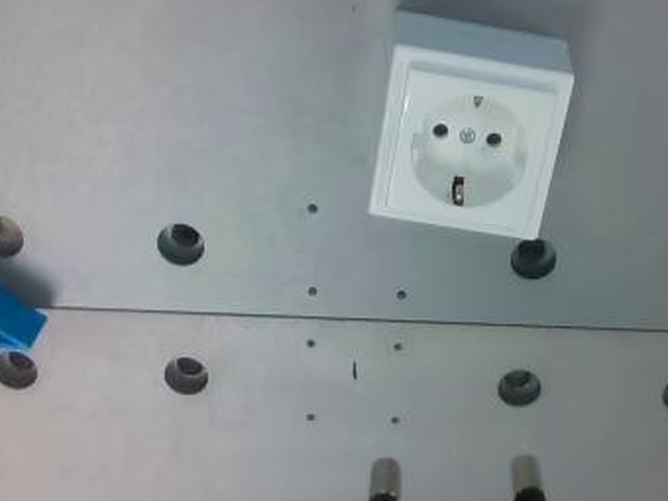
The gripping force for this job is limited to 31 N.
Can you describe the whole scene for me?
A white, square electrical socket with a round recess sits slightly tilted on a grey metal surface. The surface has large and small holes and a thin seam running across it. Part of a blue object shows at the left edge, and two metallic cylindrical tips poke in at the bottom.
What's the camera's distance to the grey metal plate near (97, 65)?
About 449 millimetres
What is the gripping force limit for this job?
The gripping force is limited to 31 N.
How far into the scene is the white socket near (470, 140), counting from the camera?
About 416 millimetres
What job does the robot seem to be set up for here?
Possibly handling or plugging into a power socket.
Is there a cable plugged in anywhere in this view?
No, none is visible.
